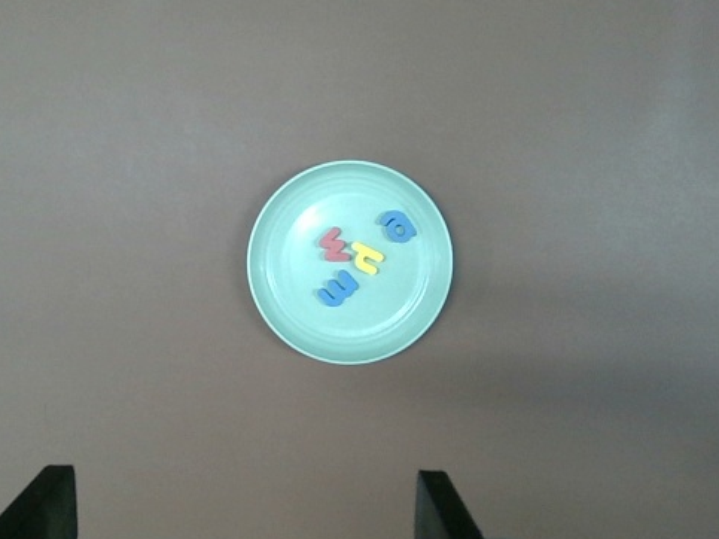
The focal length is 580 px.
Seen from the wrist camera, the pale mint-green plate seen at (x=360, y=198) is offset from the fingertips by 86 mm to the right.
The forward distance from the fingertips along the tool axis to the pale mint-green plate is 422 mm.
